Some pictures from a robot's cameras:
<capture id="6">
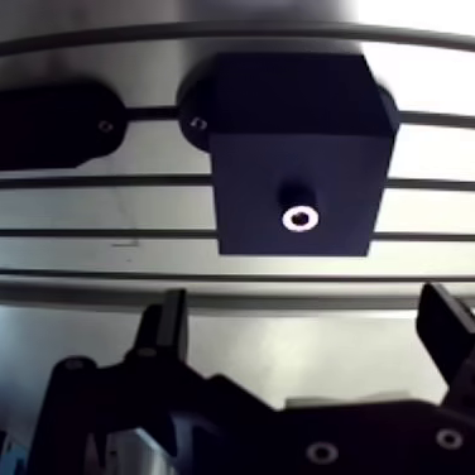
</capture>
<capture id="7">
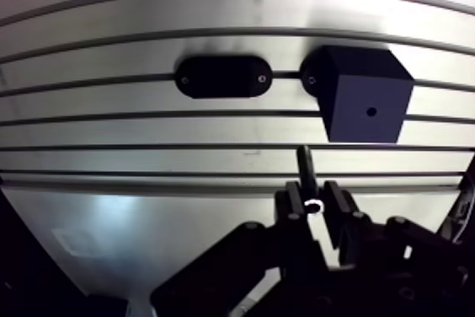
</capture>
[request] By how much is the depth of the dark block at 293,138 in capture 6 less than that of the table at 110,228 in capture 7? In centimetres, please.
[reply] 33.2 centimetres.
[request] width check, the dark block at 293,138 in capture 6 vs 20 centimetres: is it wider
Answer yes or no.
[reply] No.
